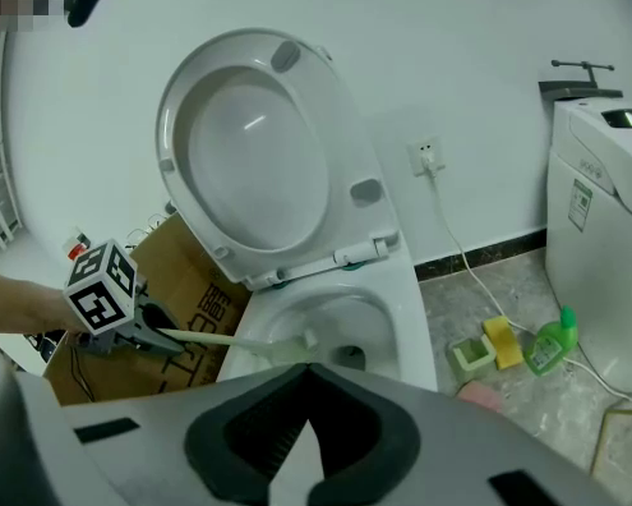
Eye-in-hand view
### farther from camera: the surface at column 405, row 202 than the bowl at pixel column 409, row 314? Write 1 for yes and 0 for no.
1

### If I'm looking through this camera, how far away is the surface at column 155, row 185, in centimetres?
It's roughly 56 centimetres from the lens.

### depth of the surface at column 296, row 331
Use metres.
Roughly 0.41 metres from the viewpoint.

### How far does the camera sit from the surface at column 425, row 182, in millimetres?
449 millimetres from the camera.

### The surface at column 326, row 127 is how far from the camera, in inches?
It's roughly 8 inches from the lens.

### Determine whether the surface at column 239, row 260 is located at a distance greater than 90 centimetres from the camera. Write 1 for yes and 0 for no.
0

